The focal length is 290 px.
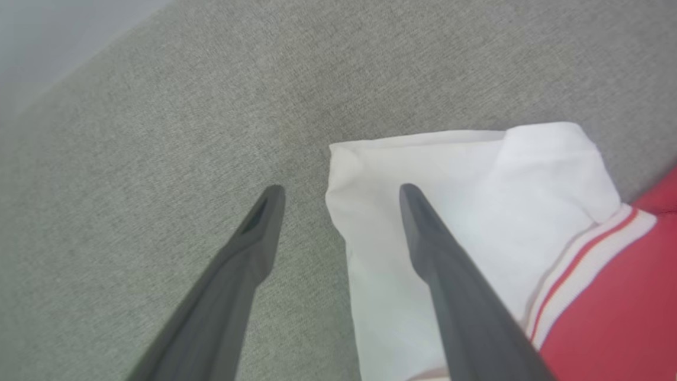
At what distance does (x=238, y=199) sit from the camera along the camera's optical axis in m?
0.151

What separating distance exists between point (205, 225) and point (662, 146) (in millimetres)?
243

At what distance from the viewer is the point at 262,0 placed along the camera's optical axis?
15.7 cm

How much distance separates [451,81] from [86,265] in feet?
0.713

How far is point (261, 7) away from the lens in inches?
6.19

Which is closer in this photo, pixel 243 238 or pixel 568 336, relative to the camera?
pixel 243 238

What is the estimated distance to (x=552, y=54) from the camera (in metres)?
0.138

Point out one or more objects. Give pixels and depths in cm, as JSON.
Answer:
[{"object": "white sleeve", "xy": [479, 205], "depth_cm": 13.8}]

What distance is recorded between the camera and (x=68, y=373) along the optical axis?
159 mm

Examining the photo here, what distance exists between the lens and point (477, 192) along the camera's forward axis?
0.137 meters

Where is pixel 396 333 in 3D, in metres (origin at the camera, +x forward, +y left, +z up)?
(0.139, -0.028, -0.068)

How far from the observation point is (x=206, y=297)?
68 millimetres

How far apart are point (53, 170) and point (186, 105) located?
8.8cm

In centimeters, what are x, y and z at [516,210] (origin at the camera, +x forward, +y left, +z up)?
(13.5, -8.7, -1.0)

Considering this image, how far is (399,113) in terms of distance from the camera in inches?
5.68

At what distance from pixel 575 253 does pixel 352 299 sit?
11.3 centimetres

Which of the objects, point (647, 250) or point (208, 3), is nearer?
point (647, 250)

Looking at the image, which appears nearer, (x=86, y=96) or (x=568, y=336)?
(x=568, y=336)
